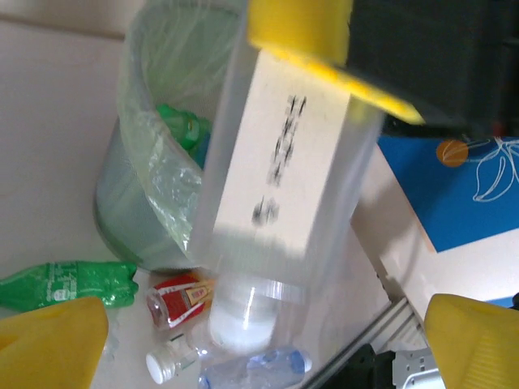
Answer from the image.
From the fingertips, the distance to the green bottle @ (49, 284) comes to 13 in.
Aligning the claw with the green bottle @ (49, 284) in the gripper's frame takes 9 in to the left and 6 in down.
